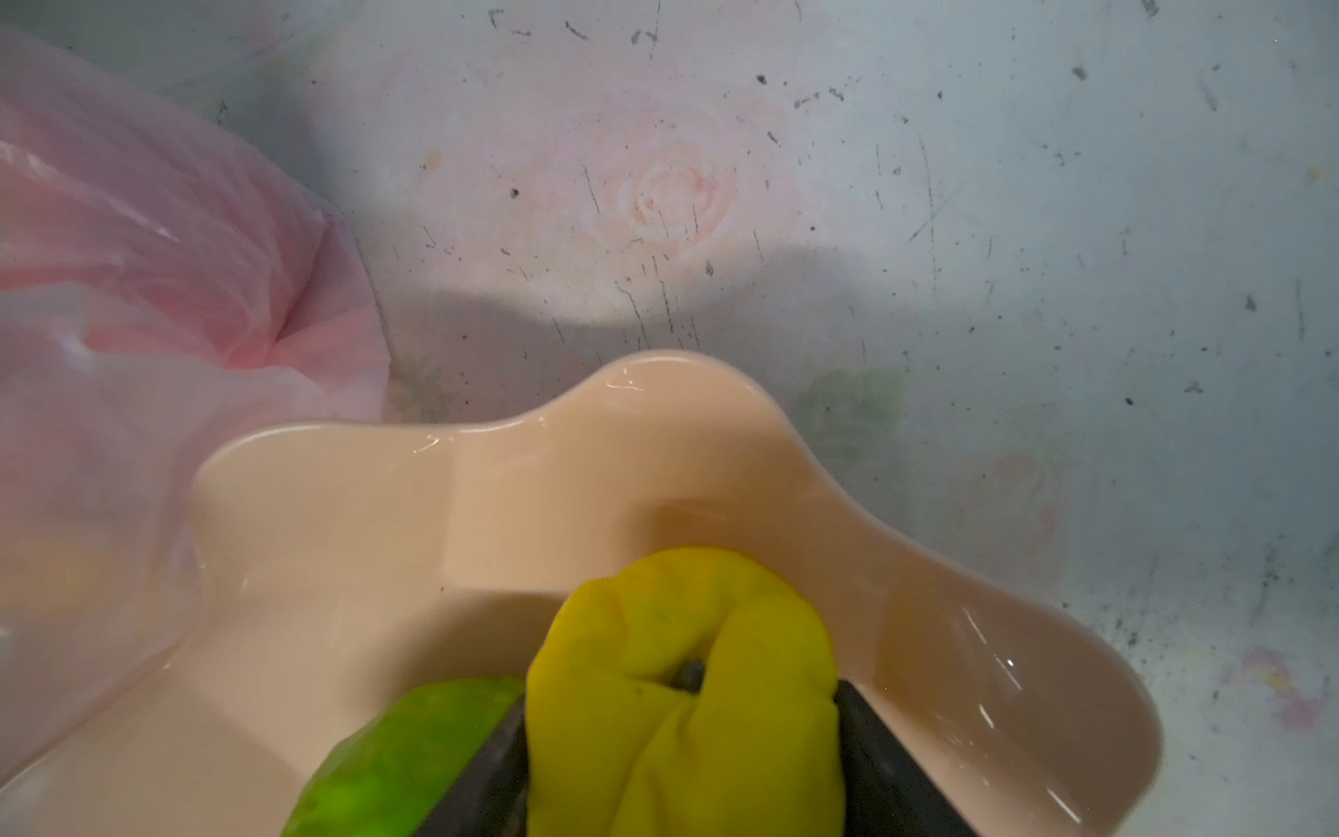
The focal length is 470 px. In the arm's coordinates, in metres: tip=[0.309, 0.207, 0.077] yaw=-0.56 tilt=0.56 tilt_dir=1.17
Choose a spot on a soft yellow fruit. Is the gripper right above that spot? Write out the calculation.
Soft yellow fruit: pixel (674, 616)
Where the gripper would land: (674, 706)
Error right in the image ~ 0.000 m
Error up in the image ~ 0.019 m
Image right, in the arm's axes = (cos(yaw), sin(yaw)) = (cos(-0.56), sin(-0.56)) = (0.847, -0.531)
Image up, in the arm's axes = (-sin(yaw), cos(yaw)) = (0.531, 0.847)
Move = error right * image right + error up * image up = 0.000 * (0.847, -0.531) + 0.019 * (0.531, 0.847) = (0.010, 0.016) m
Goal = tip + move = (0.309, 0.207) + (0.010, 0.016) = (0.319, 0.223) m
Distance to move = sqrt(0.010**2 + 0.016**2) = 0.019 m
Lined up (within 0.02 m)? 0.019 < 0.02, so yes
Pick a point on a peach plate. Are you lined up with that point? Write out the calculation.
Peach plate: pixel (434, 543)
Where the gripper would land: (674, 706)
Error right in the image ~ -0.068 m
Error up in the image ~ 0.027 m
Image right, in the arm's axes = (cos(yaw), sin(yaw)) = (cos(-0.56), sin(-0.56)) = (0.847, -0.531)
Image up, in the arm's axes = (-sin(yaw), cos(yaw)) = (0.531, 0.847)
Move = error right * image right + error up * image up = -0.068 * (0.847, -0.531) + 0.027 * (0.531, 0.847) = (-0.043, 0.059) m
Goal = tip + move = (0.309, 0.207) + (-0.043, 0.059) = (0.266, 0.266) m
Distance to move = sqrt((-0.043)**2 + 0.059**2) = 0.073 m
Lined up (within 0.02 m)? 0.073 >= 0.02, so no
